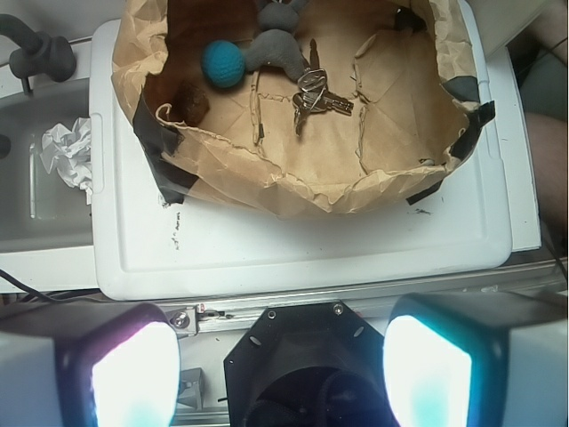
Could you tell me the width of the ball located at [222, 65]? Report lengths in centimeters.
3.8 centimeters
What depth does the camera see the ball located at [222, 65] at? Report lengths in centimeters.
25.5 centimeters
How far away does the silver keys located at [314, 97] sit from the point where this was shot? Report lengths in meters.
0.284 meters
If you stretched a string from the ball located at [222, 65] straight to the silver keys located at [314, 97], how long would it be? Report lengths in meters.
0.091 meters
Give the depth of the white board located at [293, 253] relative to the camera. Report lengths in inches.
11.0 inches
